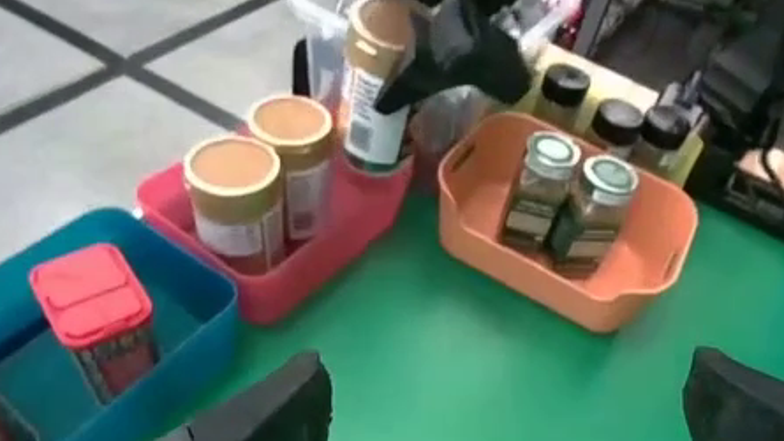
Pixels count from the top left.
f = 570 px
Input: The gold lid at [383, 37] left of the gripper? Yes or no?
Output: yes
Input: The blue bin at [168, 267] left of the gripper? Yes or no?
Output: yes
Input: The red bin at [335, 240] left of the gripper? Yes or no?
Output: yes
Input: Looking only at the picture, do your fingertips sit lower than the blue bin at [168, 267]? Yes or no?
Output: yes
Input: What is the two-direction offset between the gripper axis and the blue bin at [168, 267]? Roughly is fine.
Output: 22 centimeters to the left; 7 centimeters down
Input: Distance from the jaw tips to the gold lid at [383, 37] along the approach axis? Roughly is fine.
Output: around 28 centimeters
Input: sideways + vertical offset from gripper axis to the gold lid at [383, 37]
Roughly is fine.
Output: 5 centimeters to the left; 8 centimeters up
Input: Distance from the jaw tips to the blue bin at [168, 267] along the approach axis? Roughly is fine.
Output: around 29 centimeters
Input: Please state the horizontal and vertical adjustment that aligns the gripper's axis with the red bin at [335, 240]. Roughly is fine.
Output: 10 centimeters to the left; 7 centimeters down
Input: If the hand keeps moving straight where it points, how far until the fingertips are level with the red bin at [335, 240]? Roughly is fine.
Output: around 33 centimeters
